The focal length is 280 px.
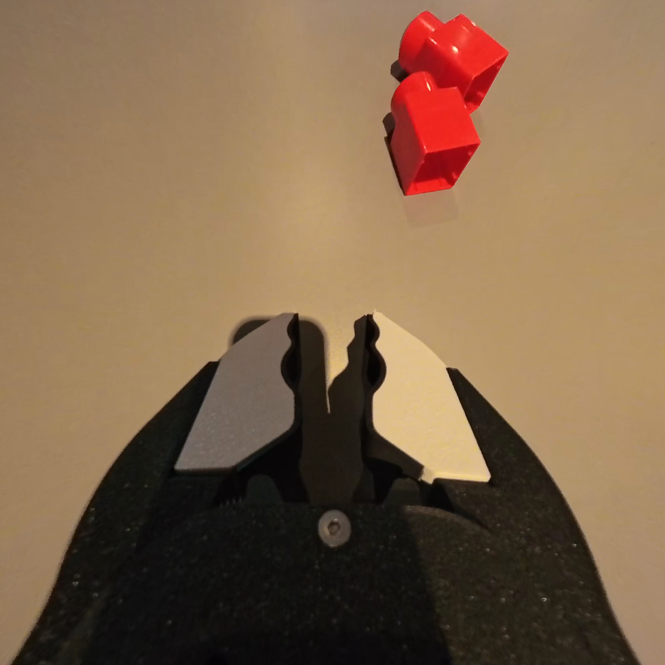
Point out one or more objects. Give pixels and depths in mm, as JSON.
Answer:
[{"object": "beige worktop", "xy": [144, 180], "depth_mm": 163}]

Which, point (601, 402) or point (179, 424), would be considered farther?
point (601, 402)

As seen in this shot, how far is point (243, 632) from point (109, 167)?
0.221m

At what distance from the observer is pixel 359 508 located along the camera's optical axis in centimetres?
5.2

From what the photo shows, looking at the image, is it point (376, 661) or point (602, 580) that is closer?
point (376, 661)

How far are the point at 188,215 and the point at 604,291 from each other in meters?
0.245

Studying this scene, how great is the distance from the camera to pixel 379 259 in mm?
160

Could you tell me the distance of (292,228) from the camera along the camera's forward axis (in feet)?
0.530

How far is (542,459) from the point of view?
14.0 cm

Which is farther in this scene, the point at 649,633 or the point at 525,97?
the point at 525,97

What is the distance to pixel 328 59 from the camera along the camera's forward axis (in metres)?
0.191

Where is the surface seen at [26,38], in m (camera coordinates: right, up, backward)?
(-0.198, 0.190, -0.180)

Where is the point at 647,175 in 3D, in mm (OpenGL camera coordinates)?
(207, 103, -183)

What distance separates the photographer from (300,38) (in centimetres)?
19.3

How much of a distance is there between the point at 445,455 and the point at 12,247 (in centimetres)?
22.7

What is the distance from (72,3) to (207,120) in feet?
0.438

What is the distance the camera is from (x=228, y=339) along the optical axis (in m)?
0.145

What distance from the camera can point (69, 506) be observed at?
4.89 inches
